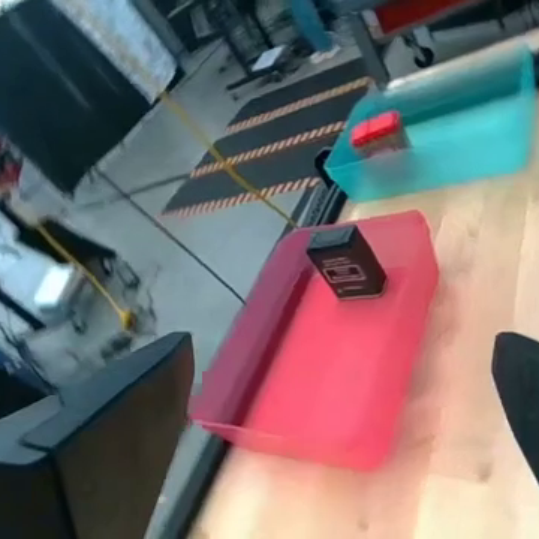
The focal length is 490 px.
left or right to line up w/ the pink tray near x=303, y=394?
left

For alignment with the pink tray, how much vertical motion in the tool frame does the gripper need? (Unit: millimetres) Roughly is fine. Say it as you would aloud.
down by two hundred twenty-six millimetres

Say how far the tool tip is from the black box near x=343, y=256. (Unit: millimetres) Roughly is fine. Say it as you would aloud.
three hundred ninety-seven millimetres

